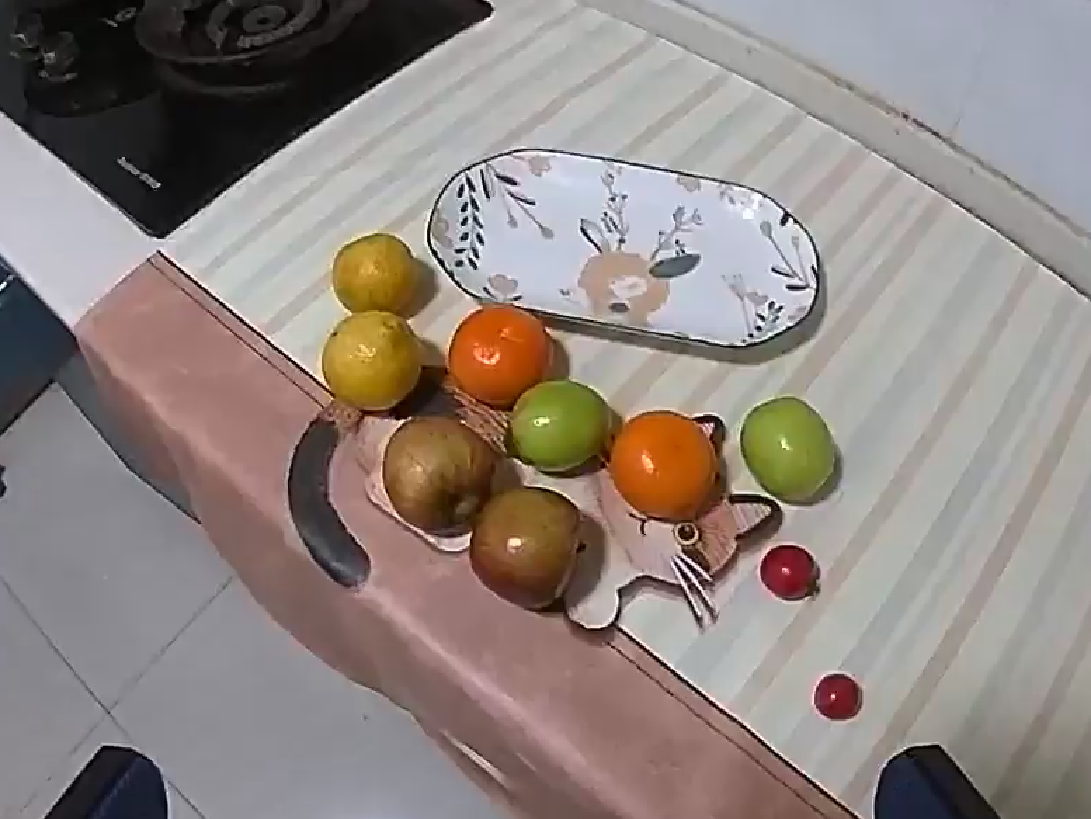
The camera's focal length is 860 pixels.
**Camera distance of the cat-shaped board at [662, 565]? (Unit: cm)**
Looking through the camera, the cat-shaped board at [662, 565] is about 50.8 centimetres away.

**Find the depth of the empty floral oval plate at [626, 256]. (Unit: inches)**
Looking through the camera, the empty floral oval plate at [626, 256] is about 23.7 inches away.

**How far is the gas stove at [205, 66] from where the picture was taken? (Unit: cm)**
The distance between the lens and the gas stove at [205, 66] is 71.1 centimetres.

